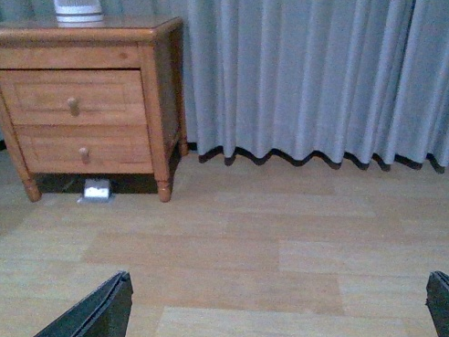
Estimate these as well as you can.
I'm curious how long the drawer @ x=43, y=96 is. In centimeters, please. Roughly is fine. 37
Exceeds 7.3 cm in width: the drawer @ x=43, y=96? Yes
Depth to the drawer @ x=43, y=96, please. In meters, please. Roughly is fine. 0.95
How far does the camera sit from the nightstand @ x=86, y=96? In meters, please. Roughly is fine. 0.95
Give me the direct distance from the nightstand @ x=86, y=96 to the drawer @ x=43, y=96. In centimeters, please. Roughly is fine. 11
